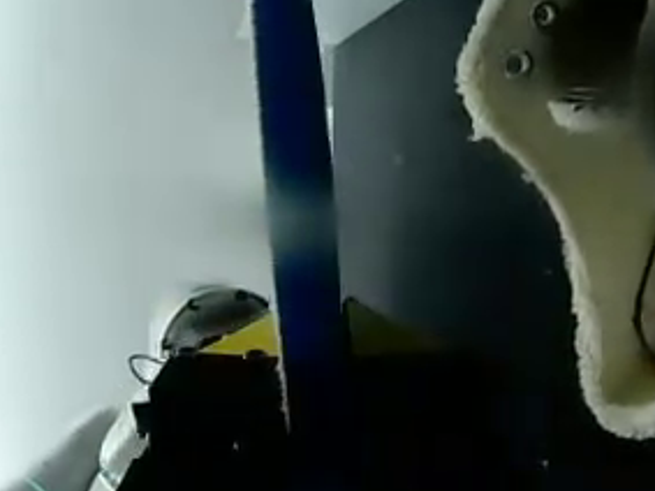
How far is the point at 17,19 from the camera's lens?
1.229m

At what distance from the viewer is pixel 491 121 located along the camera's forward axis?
14.0cm

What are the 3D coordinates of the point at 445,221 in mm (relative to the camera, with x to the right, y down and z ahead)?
(90, -17, 366)

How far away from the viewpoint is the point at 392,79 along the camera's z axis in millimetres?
455

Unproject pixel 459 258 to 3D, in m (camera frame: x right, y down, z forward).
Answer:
(0.095, 0.012, 0.348)

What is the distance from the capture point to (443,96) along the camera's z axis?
358mm

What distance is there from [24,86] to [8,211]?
1.358 ft

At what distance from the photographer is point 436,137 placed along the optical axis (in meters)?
0.373

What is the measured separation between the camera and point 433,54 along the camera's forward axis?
0.366 m

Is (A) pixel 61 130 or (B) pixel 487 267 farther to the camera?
(A) pixel 61 130

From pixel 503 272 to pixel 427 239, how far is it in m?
0.111

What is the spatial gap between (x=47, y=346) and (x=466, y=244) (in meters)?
1.609

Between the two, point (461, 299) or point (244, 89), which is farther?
point (244, 89)

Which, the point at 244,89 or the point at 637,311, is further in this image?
the point at 244,89

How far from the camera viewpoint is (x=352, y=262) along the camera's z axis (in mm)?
598

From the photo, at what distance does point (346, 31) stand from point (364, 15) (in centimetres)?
7.8

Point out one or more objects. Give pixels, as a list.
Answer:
- insole (283, 160)

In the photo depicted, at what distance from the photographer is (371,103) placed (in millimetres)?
514
